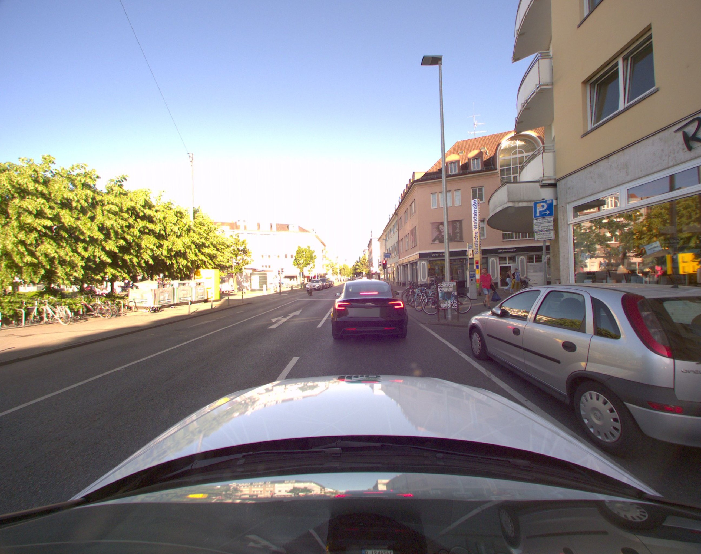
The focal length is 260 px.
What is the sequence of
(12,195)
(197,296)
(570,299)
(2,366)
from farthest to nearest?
(197,296) → (12,195) → (2,366) → (570,299)

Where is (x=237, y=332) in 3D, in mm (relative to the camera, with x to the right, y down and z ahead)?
(-3518, 1674, 7786)

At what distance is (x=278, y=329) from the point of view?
7861 mm

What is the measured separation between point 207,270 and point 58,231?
29.2 ft

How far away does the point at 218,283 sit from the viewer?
66.5 feet

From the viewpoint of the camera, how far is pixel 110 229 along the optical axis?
1272 cm

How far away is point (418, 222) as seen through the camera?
89.7 feet

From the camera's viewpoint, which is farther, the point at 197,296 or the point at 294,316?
the point at 197,296

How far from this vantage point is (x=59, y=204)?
11248 mm

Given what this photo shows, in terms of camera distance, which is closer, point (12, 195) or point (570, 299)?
point (570, 299)

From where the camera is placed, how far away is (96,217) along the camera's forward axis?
39.5 feet

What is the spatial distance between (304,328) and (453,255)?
21.7 meters

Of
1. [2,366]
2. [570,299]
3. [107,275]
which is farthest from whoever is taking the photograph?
[107,275]

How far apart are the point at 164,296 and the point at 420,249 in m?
21.9

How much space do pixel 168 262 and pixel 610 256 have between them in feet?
66.9

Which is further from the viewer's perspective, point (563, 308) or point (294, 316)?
point (294, 316)

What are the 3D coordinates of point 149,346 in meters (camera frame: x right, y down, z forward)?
(-5.12, 1.75, 6.53)

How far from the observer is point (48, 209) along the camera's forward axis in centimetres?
1004

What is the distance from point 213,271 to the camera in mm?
19651

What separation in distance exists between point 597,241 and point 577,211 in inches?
45.2

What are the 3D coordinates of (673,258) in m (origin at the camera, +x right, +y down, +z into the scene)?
(6.98, -0.37, 5.75)

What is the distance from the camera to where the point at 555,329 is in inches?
112

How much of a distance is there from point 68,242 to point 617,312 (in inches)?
675
